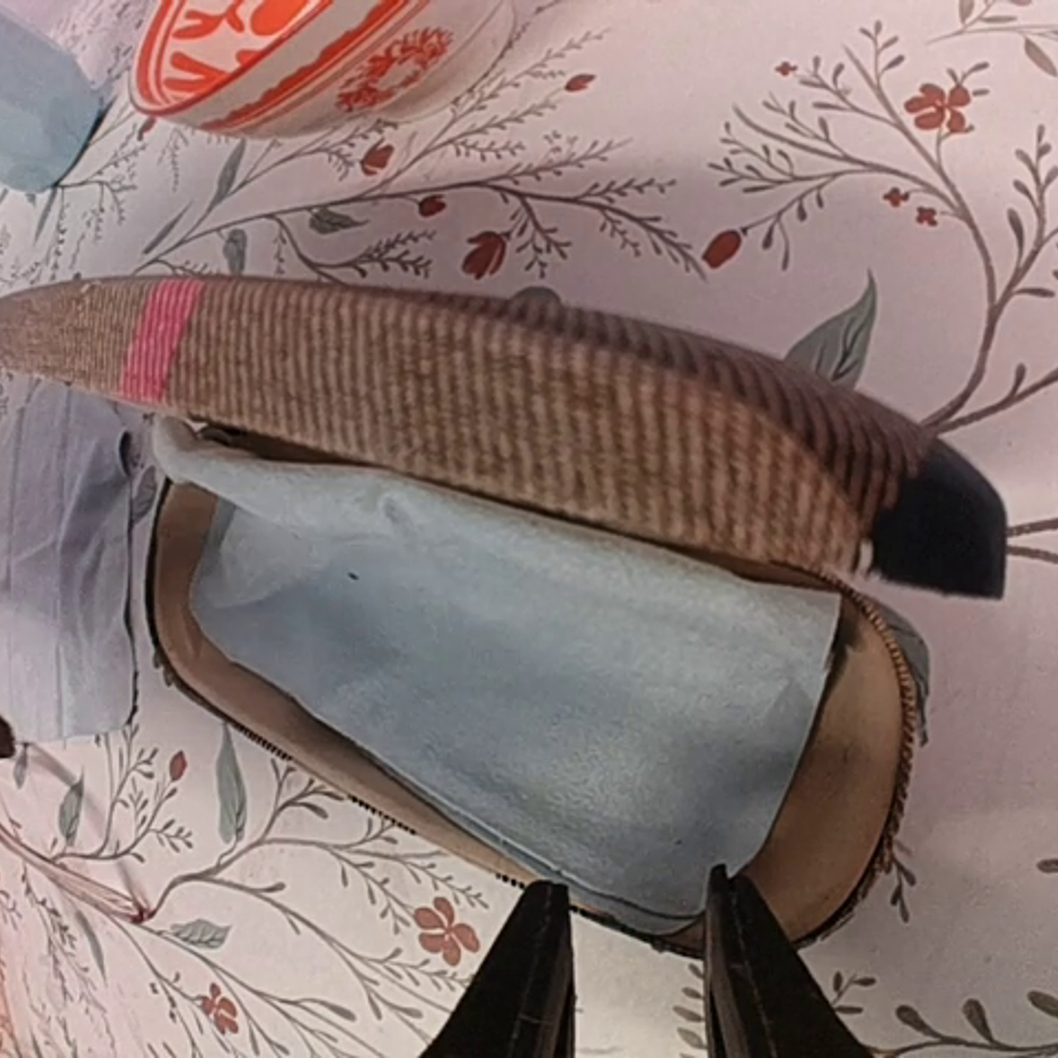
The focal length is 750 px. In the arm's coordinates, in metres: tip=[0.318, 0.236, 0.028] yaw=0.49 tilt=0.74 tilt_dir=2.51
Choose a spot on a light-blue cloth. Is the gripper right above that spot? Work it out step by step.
Light-blue cloth: at (596, 695)
Going straight down, the gripper lands at: (676, 880)
Gap right in the picture ≈ -0.012 m
Gap up in the picture ≈ 0.030 m
Picture right, in the arm's axes = (cos(yaw), sin(yaw)) = (cos(0.49), sin(0.49)) = (0.882, 0.471)
Picture up, in the arm's axes = (-sin(yaw), cos(yaw)) = (-0.471, 0.882)
Move = gap right * picture right + gap up * picture up = -0.012 * (0.882, 0.471) + 0.030 * (-0.471, 0.882) = (-0.025, 0.021) m
New position = tip + move = (0.318, 0.236) + (-0.025, 0.021) = (0.293, 0.257) m
Distance to move = sqrt((-0.025)^2 + 0.021^2) = 0.033 m
Lined up (within 0.02 m)? 0.033 >= 0.02, so no
